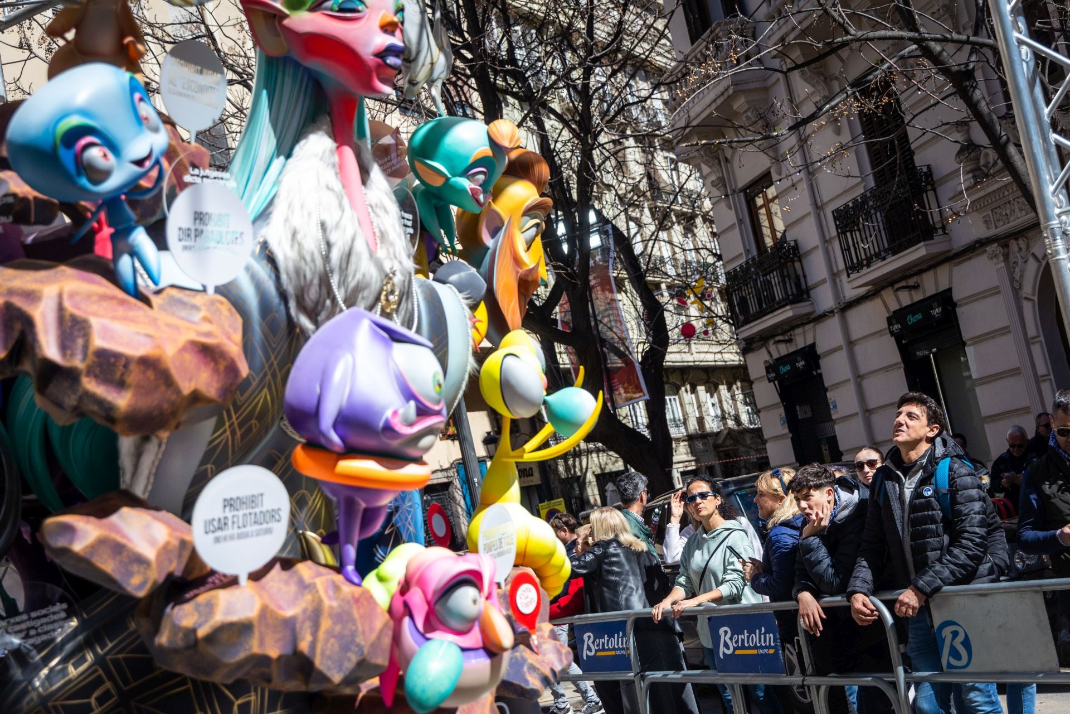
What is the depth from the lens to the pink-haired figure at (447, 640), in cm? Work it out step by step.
Opposite edges: (433, 546), (433, 710)
True size across the line of sight ~ 35.7 cm
Size in the image = 710 - 546 = 164 px
Focal length ~ 1010 px
Distance = focal length * true size / size in the image = 1010 * 35.7 / 164 = 219.9 cm
